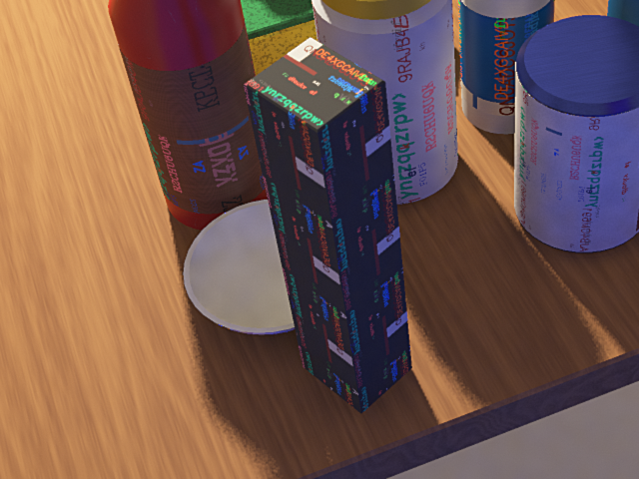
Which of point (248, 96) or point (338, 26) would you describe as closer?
point (248, 96)

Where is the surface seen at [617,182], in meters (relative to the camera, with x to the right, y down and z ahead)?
(0.151, -0.029, 0.618)

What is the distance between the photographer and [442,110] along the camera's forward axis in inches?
25.85

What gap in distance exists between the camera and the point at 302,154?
1.590ft

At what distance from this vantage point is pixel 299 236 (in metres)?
0.536

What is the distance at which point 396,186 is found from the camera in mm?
682

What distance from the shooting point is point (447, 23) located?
62.1cm

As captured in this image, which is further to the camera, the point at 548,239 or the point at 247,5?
the point at 247,5

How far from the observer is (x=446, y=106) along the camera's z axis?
659 millimetres

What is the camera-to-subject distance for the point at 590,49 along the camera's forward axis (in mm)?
606

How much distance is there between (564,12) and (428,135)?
192mm

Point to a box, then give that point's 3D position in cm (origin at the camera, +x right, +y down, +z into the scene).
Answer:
[334,217], at (0.6, -0.9, 50.2)

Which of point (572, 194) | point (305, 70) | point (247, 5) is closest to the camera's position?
point (305, 70)

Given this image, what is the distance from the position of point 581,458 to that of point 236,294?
0.938 meters

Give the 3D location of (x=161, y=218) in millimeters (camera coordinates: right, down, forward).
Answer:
(-93, -13, 715)

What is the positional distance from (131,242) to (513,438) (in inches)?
36.43

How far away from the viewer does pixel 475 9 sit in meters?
0.668

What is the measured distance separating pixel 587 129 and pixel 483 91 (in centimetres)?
12.9
